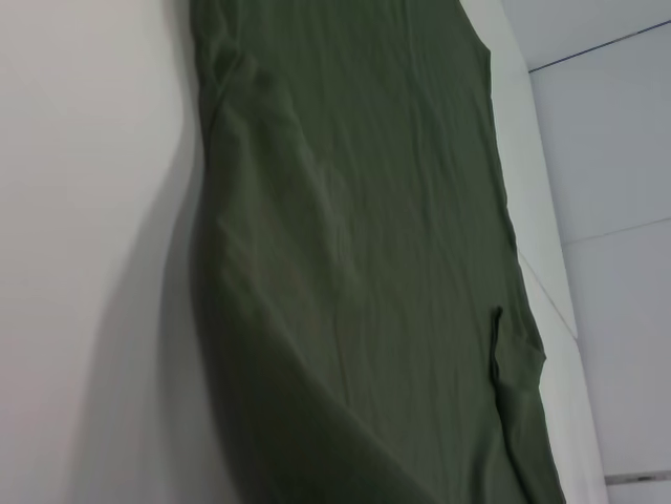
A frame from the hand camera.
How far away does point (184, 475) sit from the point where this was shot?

about 0.186 meters

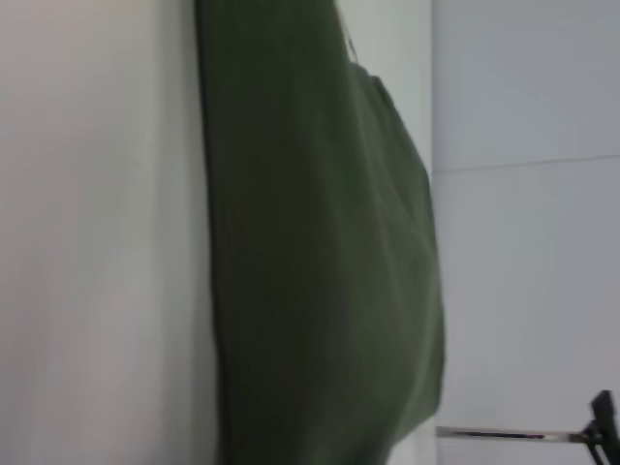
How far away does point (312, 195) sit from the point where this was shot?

about 0.183 meters

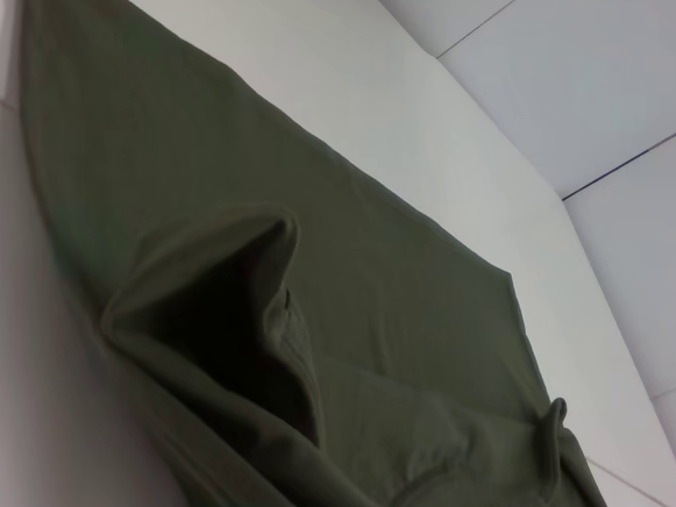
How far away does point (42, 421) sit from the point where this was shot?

about 0.236 meters

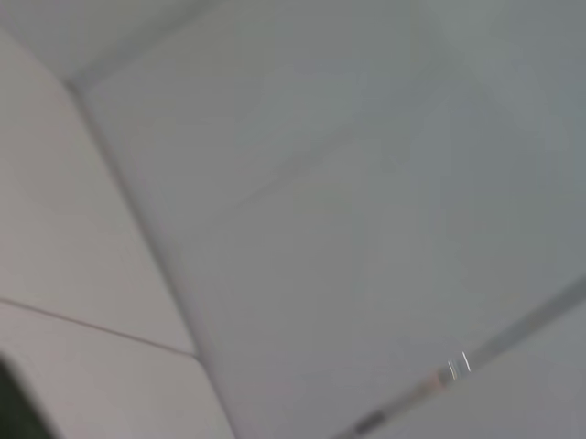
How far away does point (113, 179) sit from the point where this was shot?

about 0.991 meters

